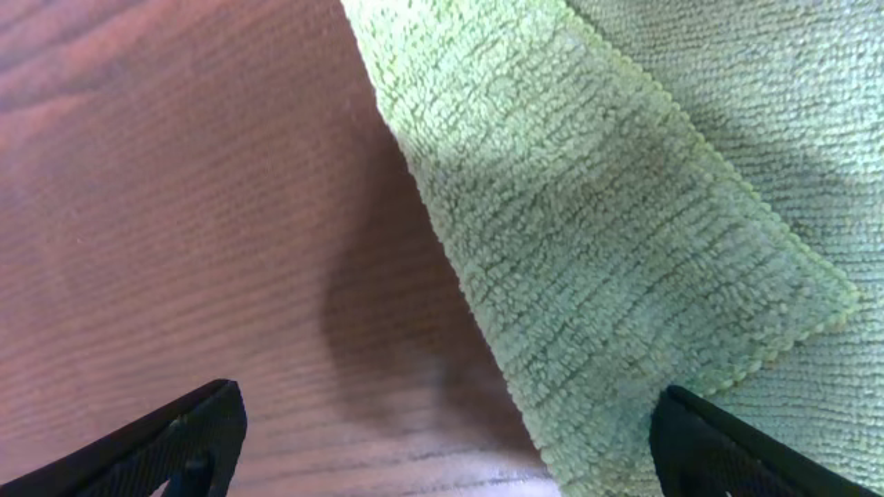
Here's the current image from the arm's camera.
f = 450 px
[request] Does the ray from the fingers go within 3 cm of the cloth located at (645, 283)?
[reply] No
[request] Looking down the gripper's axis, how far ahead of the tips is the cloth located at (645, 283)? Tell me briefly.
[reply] 1.0 cm more.
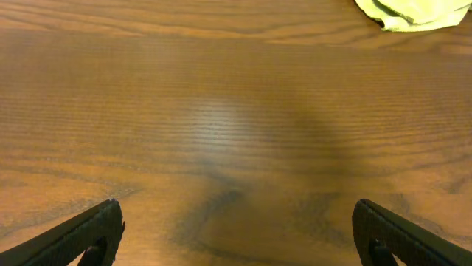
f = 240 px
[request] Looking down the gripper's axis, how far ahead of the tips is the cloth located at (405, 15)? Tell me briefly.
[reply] 27.6 cm more.
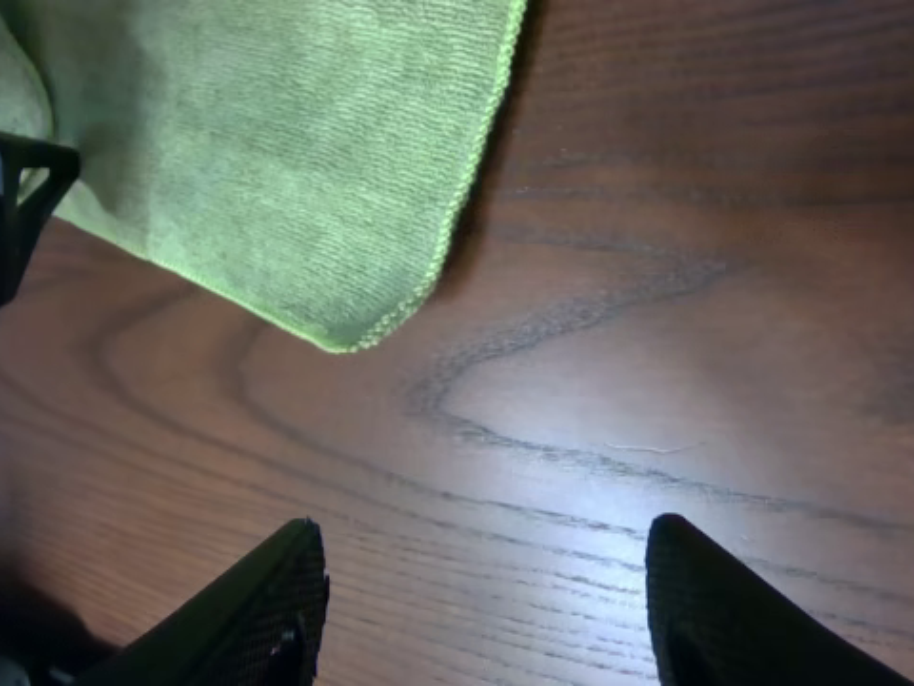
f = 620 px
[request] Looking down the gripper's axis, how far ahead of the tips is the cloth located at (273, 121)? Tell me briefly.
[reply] 15.5 cm more.
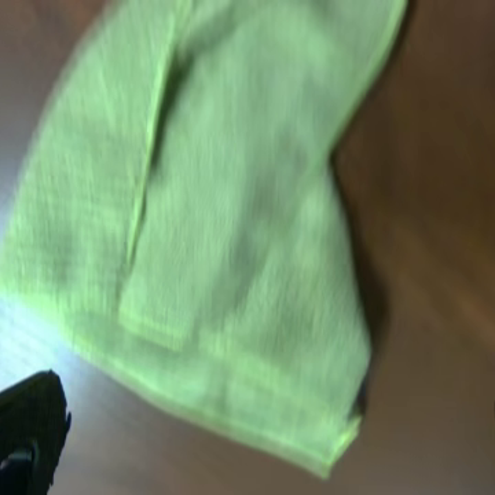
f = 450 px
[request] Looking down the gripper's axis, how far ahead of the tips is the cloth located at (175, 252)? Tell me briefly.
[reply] 11.8 cm more.
